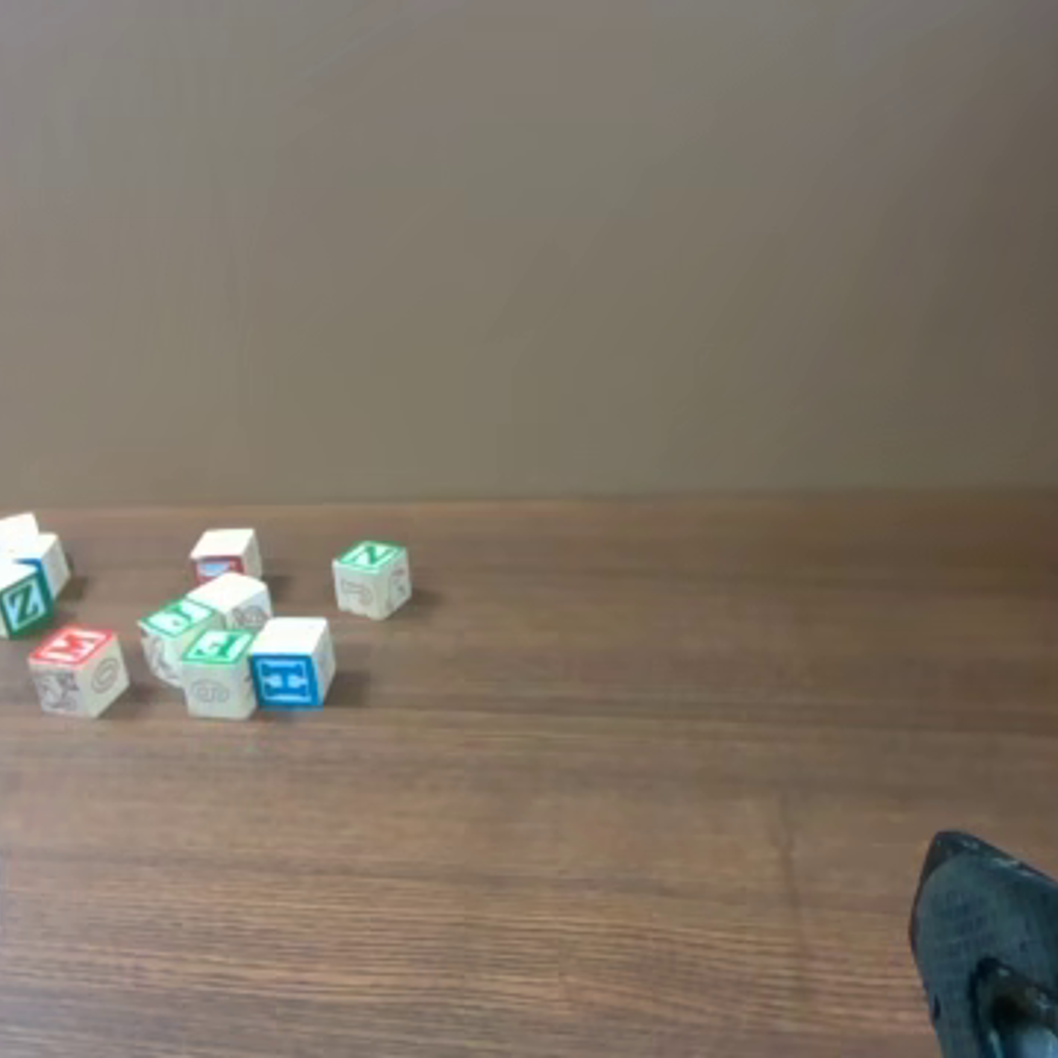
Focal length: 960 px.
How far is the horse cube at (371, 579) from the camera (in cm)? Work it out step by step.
Real span ≈ 3.9 cm
Endpoints: (371, 542), (371, 615)
Span in the image = 615 - 542 = 73 px
Depth = focal length × real span / span in the image = 960 × 3.9 / 73 = 51.3 cm
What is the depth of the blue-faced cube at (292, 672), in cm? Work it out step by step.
Real span ≈ 4.0 cm
Endpoints: (292, 618), (292, 706)
Span in the image = 706 - 618 = 88 px
Depth = focal length × real span / span in the image = 960 × 4.0 / 88 = 43.6 cm
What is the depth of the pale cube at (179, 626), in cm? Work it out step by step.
Real span ≈ 3.6 cm
Endpoints: (151, 665), (197, 604)
Span in the image = √((197 - 151)² + (665 - 604)²) = 76 px
Depth = focal length × real span / span in the image = 960 × 3.6 / 76 = 45.5 cm
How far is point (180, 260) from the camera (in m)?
0.590
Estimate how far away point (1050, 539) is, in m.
0.532
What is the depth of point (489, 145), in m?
0.538
